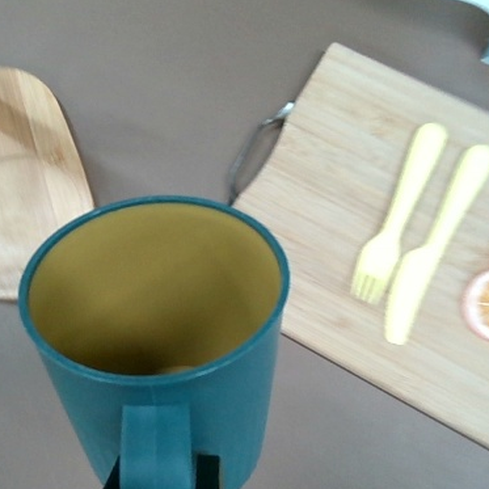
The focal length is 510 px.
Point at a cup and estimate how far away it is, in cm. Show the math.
Pixel: (151, 300)
Edges: (114, 205), (245, 479)
Span in pixels = √((245 − 114)² + (479 − 205)²) = 304 px
Real span ≈ 11.5 cm
Depth = focal length × real span ÷ span in pixels = 510 × 11.5 ÷ 304 = 19.3 cm
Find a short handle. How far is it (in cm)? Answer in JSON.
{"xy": [157, 460], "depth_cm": 12.9}
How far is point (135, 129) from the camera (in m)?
0.450
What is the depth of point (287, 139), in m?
0.420
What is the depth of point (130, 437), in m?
0.133
